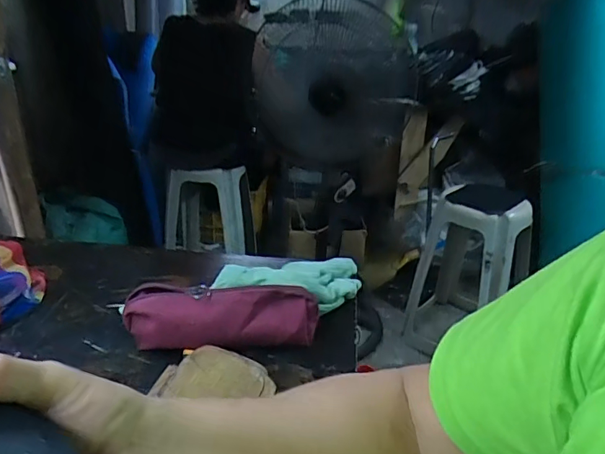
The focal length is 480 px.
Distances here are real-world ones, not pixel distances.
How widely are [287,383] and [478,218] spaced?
1.022 meters

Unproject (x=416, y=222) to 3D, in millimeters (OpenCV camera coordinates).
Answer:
(463, -16, 1925)

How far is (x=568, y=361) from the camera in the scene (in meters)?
0.221

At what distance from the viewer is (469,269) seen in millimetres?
1889

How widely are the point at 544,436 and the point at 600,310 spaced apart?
8.0cm

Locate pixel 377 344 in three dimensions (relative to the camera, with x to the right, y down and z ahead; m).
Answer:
(0.260, 0.409, 1.658)

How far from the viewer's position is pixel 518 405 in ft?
0.824

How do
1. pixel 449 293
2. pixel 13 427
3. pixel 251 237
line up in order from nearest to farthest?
pixel 13 427, pixel 449 293, pixel 251 237

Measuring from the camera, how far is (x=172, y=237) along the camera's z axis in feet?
7.776

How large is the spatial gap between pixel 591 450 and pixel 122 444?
221mm

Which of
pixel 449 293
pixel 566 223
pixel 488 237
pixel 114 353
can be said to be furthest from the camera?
pixel 449 293

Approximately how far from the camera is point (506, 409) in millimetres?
258

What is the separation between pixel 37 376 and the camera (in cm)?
22.5

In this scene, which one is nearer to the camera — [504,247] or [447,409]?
[447,409]

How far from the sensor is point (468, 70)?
1.556 metres

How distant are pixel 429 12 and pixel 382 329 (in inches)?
41.20

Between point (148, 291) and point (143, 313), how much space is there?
0.027 m

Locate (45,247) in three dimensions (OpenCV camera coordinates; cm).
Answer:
(-42.0, 3.4, 77.7)

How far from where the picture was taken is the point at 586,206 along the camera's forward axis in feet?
4.856

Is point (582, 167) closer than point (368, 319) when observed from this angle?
Yes

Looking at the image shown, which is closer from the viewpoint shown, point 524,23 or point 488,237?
point 488,237

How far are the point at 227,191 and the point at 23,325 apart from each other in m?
1.290

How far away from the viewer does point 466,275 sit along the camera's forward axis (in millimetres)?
1913
